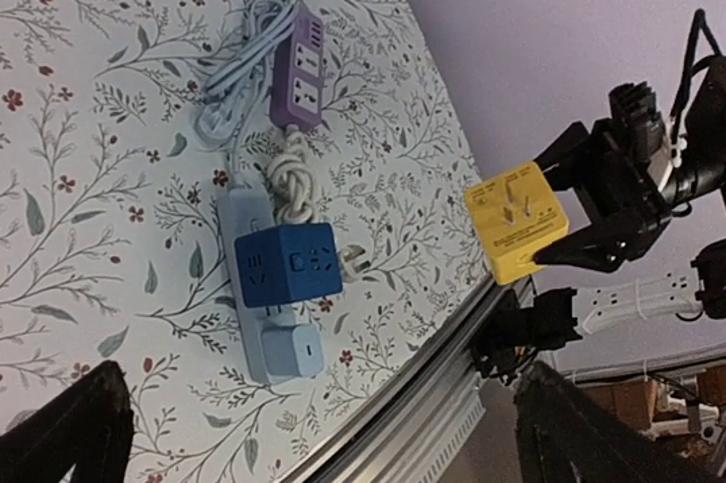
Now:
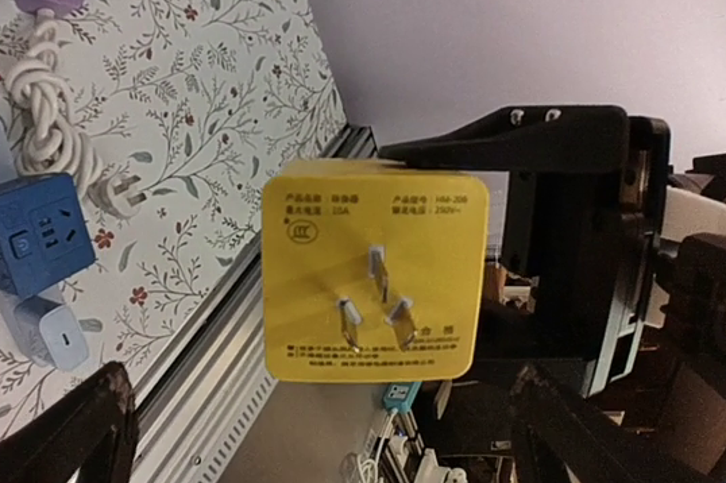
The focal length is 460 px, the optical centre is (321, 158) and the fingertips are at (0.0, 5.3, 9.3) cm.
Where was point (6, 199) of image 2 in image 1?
[289, 228]
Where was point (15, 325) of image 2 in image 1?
[257, 347]
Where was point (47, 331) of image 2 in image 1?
[297, 339]
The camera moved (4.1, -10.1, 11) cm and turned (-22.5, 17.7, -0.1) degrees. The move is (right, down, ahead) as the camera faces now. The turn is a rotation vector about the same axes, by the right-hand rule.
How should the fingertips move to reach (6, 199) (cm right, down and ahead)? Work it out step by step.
Same point in image 1: (289, 228)
Lens distortion: large, but it mostly cancels out here
Corrected for the turn = (289, 228) rotated by (22.5, -17.7, 0.1) degrees = (134, 41)
Parallax in y = 41 - 199 = -158 px
Pixels from centre = 41 - 158 = -117 px
Depth = (focal length * move down - pixels from centre * move ahead) / parallax = (460 * (-10.1) - (-117) * 11) / (-158) = (-4646 - (-1287)) / (-158) = -3359 / (-158) = 21.3 cm
Right of the camera ≈ -17.4 cm
Down from the camera ≈ 2.2 cm
From the fingertips = (right, down, depth) - fingertips = (-17.4, 2.2, 21.3) - (0.0, 5.3, 9.3) = (-17.4, -3.1, 12.0) cm
Would the fingertips close on that exact spot? no
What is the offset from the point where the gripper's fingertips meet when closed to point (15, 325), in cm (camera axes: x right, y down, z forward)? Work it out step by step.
Same point in image 1: (257, 347)
Lens distortion: too large to triangulate
Depth ≈ 25.1 cm
Right of the camera ≈ -20.8 cm
Down from the camera ≈ 11.3 cm
From the fingertips = (right, down, depth) - fingertips = (-20.8, 11.3, 25.1) - (0.0, 5.3, 9.3) = (-20.8, 6.0, 15.8) cm
Would the fingertips close on that exact spot? no
